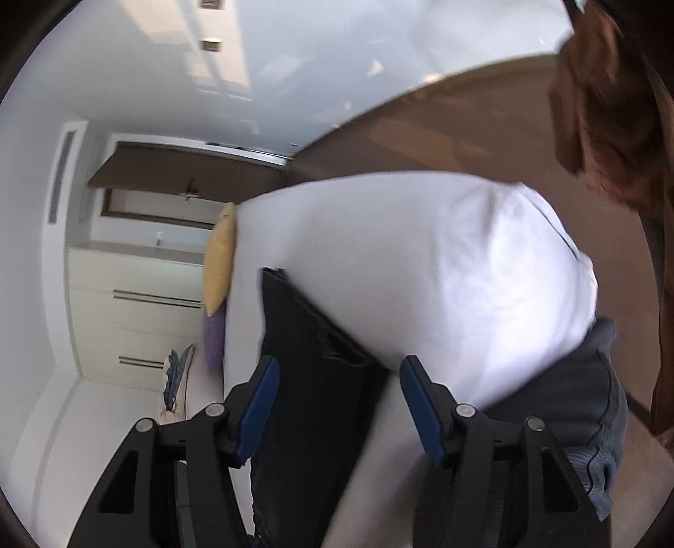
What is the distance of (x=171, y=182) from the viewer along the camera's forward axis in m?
2.021

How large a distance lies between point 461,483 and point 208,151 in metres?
2.896

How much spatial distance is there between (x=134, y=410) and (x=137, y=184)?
2.282 meters

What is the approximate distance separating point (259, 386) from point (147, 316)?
292.4 centimetres

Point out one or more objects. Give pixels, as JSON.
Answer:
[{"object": "bed", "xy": [421, 261]}, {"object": "pants", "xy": [303, 337]}]

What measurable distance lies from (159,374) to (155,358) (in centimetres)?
20.3

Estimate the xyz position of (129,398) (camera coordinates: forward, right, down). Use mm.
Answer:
(1928, -2243, 1154)

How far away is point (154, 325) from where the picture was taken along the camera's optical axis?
7.409 ft

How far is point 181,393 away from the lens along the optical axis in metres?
1.047

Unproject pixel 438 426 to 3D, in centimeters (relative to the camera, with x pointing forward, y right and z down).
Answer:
(7.0, 3.2, 4.3)

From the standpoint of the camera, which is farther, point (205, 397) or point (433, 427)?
point (205, 397)

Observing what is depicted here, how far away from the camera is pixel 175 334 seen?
2.389 m

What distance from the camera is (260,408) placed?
8.8cm

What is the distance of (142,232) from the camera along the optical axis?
2.241 meters

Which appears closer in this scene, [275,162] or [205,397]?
[205,397]

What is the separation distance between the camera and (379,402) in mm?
158

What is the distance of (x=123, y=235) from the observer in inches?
83.42

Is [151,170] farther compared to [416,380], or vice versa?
[151,170]
